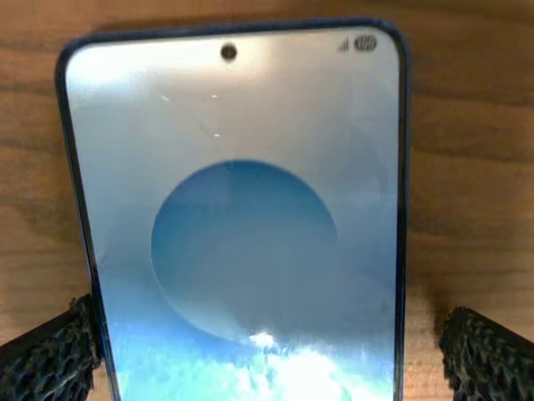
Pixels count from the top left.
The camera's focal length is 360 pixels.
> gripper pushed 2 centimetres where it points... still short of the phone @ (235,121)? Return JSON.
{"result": false}
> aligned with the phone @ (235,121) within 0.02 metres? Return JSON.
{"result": false}
